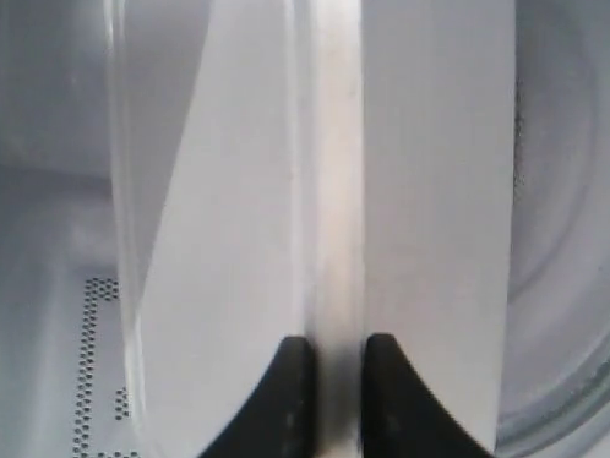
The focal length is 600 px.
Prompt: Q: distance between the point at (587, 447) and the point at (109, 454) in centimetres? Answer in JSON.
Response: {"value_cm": 21.2}

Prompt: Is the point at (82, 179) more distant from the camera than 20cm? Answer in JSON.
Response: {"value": true}

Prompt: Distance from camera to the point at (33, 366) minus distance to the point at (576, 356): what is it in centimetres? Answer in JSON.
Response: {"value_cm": 14.2}

